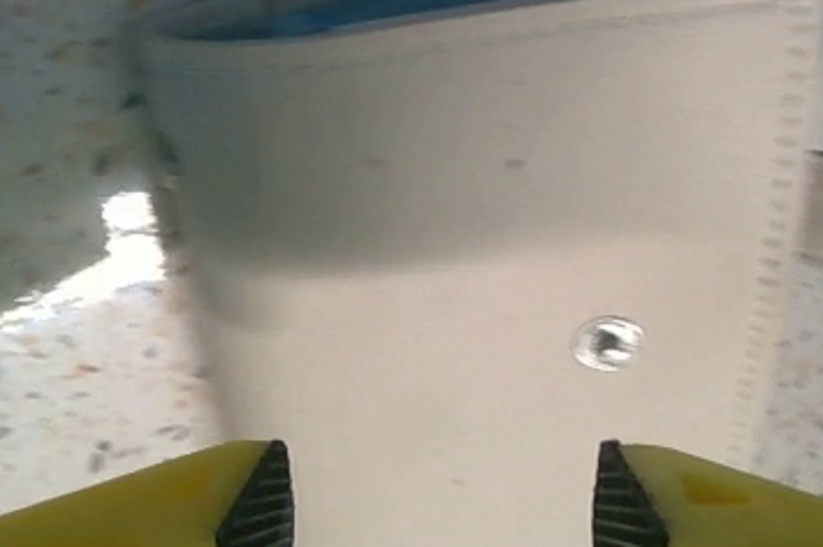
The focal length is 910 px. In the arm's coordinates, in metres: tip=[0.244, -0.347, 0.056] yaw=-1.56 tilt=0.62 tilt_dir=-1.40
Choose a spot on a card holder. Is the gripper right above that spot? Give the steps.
Card holder: at (434, 193)
Going straight down, the gripper lands at: (321, 362)
Error right in the picture ≈ 0.013 m
Error up in the picture ≈ 0.023 m
Picture right, in the arm's axes = (cos(yaw), sin(yaw)) = (cos(-1.56), sin(-1.56)) = (0.011, -1.000)
Picture up, in the arm's axes = (-sin(yaw), cos(yaw)) = (1.000, 0.011)
Move = error right × picture right + error up × picture up = 0.013 × (0.011, -1.000) + 0.023 × (1.000, 0.011) = (0.023, -0.013) m
New position = tip + move = (0.244, -0.347) + (0.023, -0.013) = (0.267, -0.360) m
Distance to move = √(0.023² + (-0.013)²) = 0.026 m
Lined up (within 0.02 m)? 0.026 ≥ 0.02, so no
